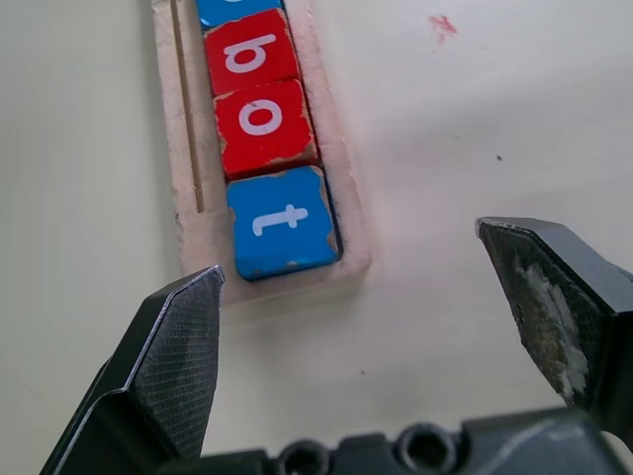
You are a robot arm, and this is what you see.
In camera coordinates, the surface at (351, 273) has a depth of 121 mm.
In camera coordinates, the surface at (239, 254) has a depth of 118 mm.
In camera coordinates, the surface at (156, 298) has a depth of 76 mm.
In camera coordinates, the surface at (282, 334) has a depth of 117 mm.
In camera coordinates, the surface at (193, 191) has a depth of 127 mm.
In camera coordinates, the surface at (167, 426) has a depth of 67 mm.
